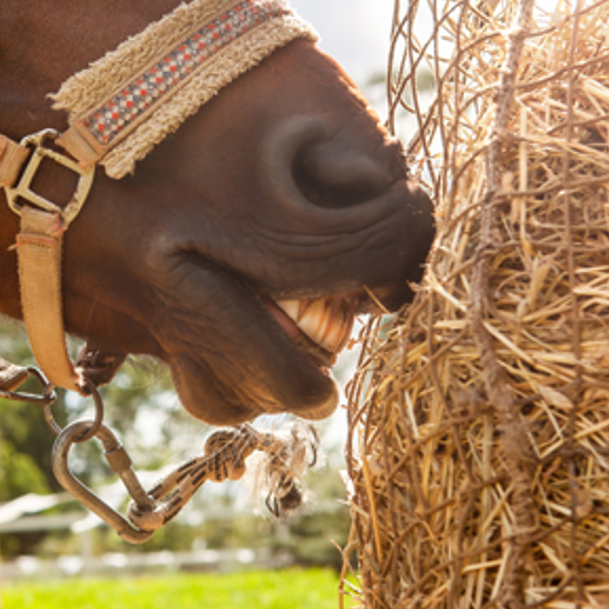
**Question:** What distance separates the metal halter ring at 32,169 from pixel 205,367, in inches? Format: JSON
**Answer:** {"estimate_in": 7.5}

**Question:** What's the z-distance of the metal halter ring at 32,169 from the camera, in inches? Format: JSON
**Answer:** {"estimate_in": 36.1}

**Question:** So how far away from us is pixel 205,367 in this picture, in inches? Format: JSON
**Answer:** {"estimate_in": 35.4}

